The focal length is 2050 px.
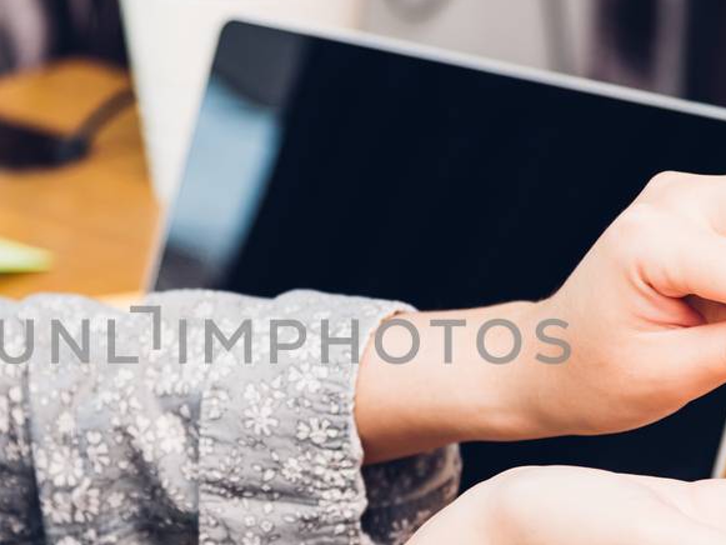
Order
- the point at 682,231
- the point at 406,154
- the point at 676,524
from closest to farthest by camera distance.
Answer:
1. the point at 676,524
2. the point at 682,231
3. the point at 406,154

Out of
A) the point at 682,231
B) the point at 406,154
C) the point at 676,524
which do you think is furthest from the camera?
the point at 406,154

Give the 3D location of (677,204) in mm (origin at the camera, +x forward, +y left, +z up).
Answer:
(745, -114, 24)

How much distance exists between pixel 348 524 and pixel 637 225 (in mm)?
171

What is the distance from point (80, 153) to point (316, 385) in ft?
2.28

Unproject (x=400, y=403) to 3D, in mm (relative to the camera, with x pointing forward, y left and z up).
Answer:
(811, -15, -52)

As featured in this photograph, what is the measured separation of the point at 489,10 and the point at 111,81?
304mm

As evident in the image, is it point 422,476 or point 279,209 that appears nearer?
point 422,476

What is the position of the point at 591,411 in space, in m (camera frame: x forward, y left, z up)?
(0.78, -0.09, -0.05)

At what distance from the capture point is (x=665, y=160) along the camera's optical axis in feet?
3.07

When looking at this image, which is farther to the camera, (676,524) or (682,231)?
(682,231)

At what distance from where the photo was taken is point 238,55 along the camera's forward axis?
3.61ft

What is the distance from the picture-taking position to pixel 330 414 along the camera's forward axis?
0.81 metres

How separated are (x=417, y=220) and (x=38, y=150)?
515 millimetres

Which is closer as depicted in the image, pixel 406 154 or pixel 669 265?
pixel 669 265

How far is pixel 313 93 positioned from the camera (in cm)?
107

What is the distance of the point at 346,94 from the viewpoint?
1.06m

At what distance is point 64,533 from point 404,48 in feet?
1.09

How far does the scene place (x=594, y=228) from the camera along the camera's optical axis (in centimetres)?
95

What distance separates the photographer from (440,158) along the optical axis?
1.01 metres

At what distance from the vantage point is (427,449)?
83cm

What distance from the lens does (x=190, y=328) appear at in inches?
33.9

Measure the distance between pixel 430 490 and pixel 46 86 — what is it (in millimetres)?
839
